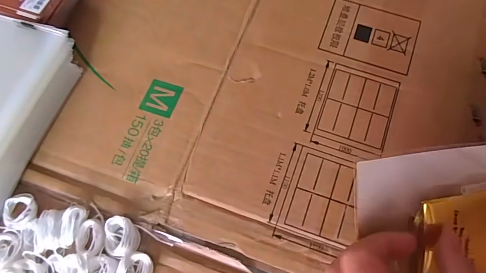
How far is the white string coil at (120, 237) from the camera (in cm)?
28.7
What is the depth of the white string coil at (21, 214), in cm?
29.9
